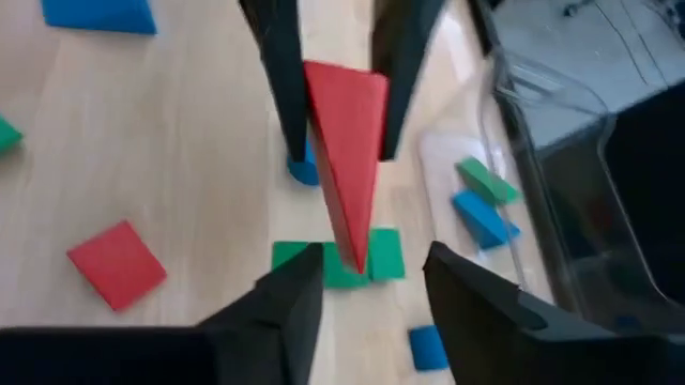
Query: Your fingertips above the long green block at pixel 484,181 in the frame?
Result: No.
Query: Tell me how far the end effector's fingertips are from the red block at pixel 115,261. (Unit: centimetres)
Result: The red block at pixel 115,261 is 14.7 cm away.
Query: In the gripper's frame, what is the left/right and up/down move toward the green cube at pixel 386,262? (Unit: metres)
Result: To center the green cube at pixel 386,262 on the tool axis, the gripper moves 0.019 m right and 0.081 m down.
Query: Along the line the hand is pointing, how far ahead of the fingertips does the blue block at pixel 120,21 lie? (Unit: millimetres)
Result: I'd say 172 mm.
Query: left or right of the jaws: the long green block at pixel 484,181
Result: The long green block at pixel 484,181? right.
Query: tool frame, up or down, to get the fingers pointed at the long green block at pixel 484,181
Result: Go down.
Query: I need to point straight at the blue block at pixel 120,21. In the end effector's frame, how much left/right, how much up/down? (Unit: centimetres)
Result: Move the gripper 16.9 cm left and 8.4 cm up.
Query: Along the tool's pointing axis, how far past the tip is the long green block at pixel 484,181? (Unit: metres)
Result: About 0.233 m, forward only.
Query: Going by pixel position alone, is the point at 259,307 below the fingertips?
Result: Yes.
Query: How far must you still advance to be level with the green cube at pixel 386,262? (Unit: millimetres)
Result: Still 125 mm.
